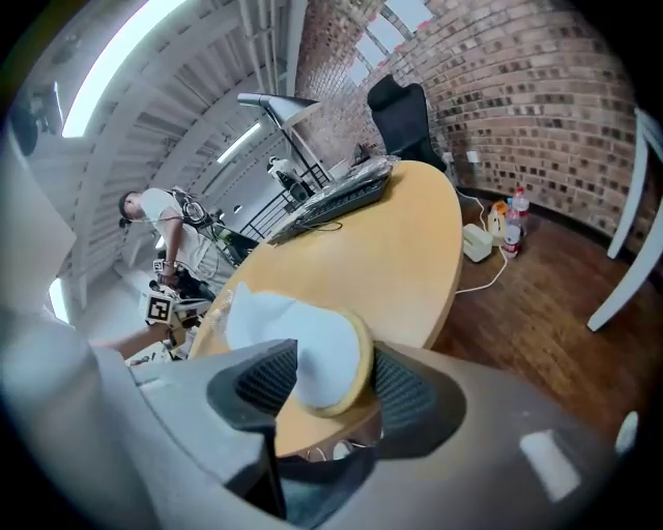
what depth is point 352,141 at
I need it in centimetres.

212.8 cm

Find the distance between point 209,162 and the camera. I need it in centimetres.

286.5 cm

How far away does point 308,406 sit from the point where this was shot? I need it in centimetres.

9.0 cm

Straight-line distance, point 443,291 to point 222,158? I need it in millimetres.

3990 mm

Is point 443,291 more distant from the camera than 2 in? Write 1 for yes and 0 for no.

1

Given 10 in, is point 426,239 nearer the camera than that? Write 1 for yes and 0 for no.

1

